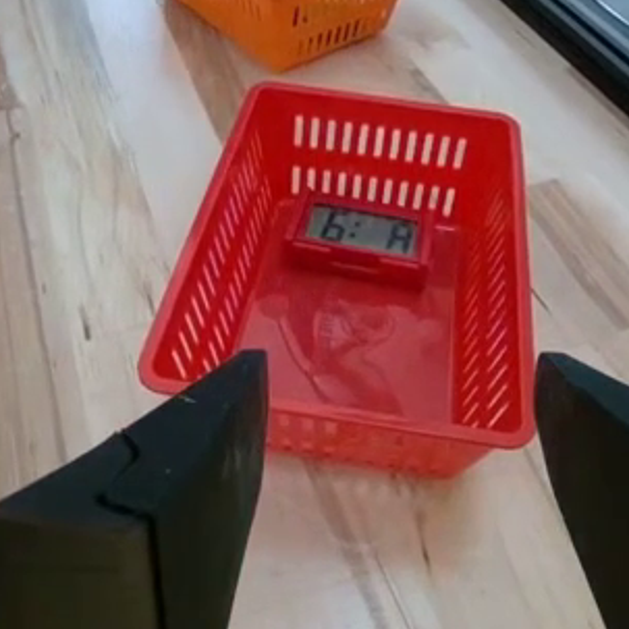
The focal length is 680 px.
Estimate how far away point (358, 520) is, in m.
0.223
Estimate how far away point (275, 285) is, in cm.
28.5
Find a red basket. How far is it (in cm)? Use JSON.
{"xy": [219, 283], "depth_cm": 24.4}
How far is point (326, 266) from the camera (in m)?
0.289
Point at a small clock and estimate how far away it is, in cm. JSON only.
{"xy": [360, 235], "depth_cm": 29.0}
